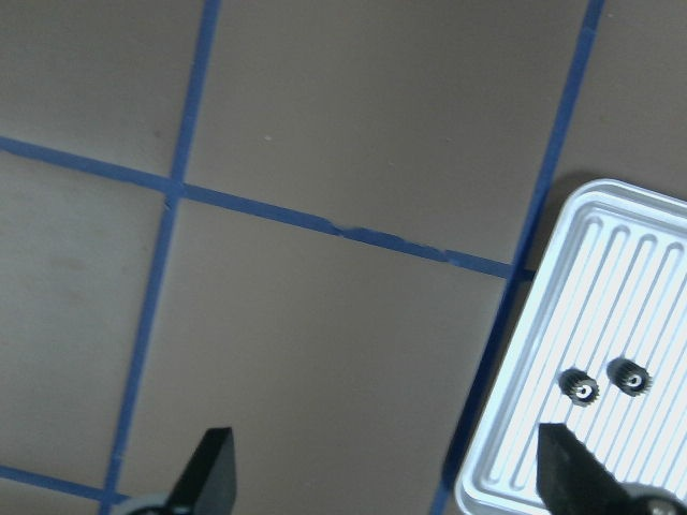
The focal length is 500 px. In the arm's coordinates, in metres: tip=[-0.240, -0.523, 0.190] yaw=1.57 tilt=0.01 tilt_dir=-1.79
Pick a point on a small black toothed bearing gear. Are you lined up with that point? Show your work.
Small black toothed bearing gear: pixel (575, 383)
Spot straight below the gripper: (364, 309)
Error right in the picture ≈ 0.146 m
Error up in the picture ≈ -0.054 m
Picture right, in the arm's axes = (cos(yaw), sin(yaw)) = (cos(1.57), sin(1.57)) = (0.001, 1.000)
Picture up, in the arm's axes = (-sin(yaw), cos(yaw)) = (-1.000, 0.001)
Move = error right × picture right + error up × picture up = 0.146 × (0.001, 1.000) + (-0.054) × (-1.000, 0.001) = (0.054, 0.146) m
Goal = tip + move = (-0.240, -0.523) + (0.054, 0.146) = (-0.186, -0.377) m
Length of the move = √(0.054² + 0.146²) = 0.156 m
Lined up (within 0.02 m)? 0.156 ≥ 0.02, so no
